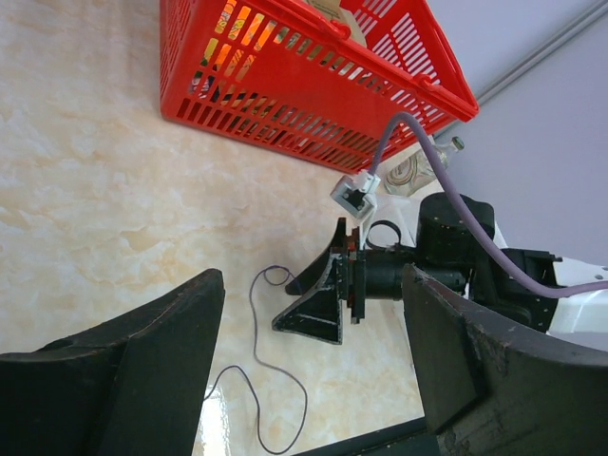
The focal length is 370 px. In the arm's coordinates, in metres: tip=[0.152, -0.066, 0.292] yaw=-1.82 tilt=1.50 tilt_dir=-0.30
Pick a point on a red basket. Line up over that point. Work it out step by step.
Red basket: at (277, 80)
Going straight down, the gripper lands at: (132, 391)
Error right in the picture ≈ 0.044 m
Error up in the picture ≈ 0.339 m
Picture right, in the arm's axes = (cos(yaw), sin(yaw)) = (cos(-1.82), sin(-1.82)) = (-0.247, -0.969)
Picture up, in the arm's axes = (-sin(yaw), cos(yaw)) = (0.969, -0.247)
Move = error right × picture right + error up × picture up = 0.044 × (-0.247, -0.969) + 0.339 × (0.969, -0.247) = (0.318, -0.126) m
Target = tip + move = (0.152, -0.066) + (0.318, -0.126) = (0.470, -0.192) m
Length of the move = √(0.318² + (-0.126)²) = 0.342 m
Already lined up (within 0.02 m)? 0.342 ≥ 0.02, so no
